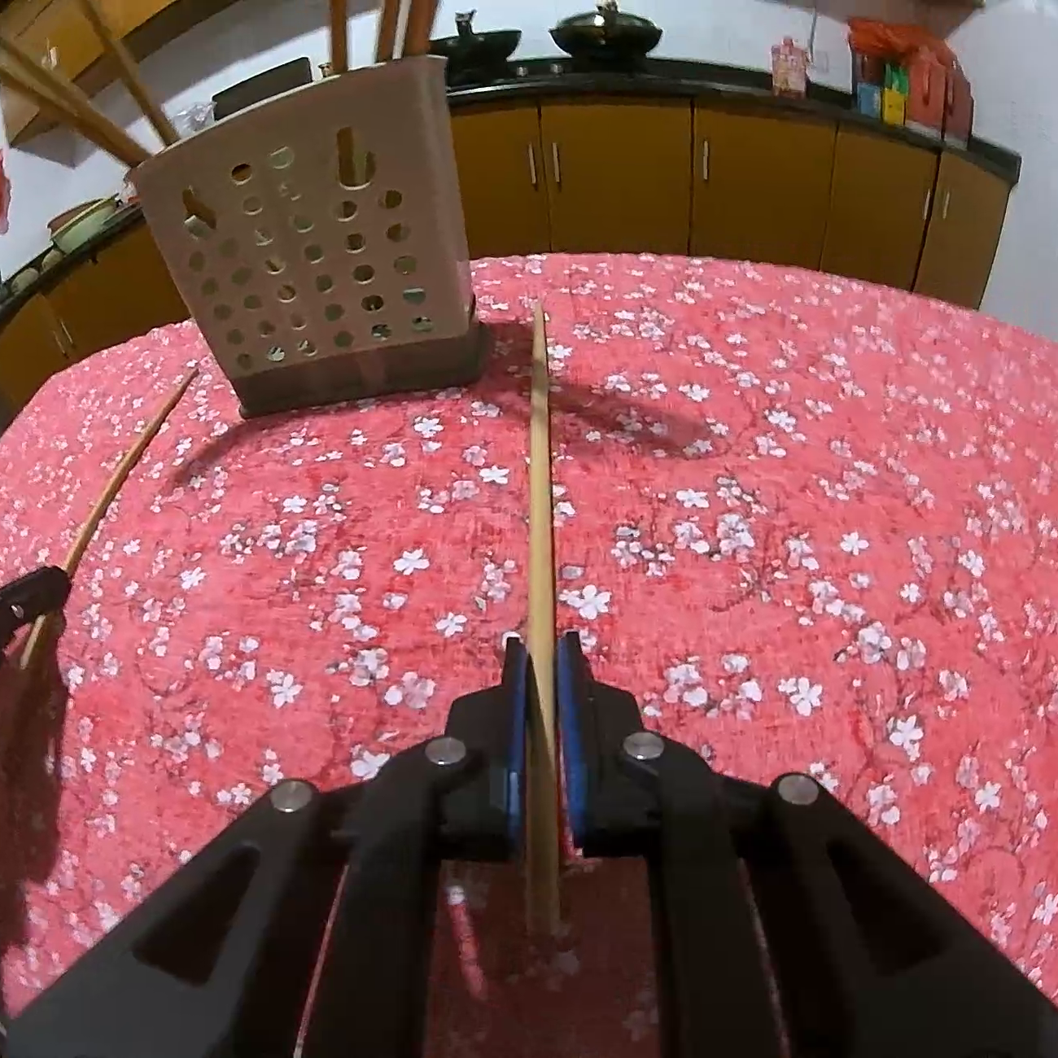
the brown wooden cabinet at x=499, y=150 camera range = 96.1 centimetres
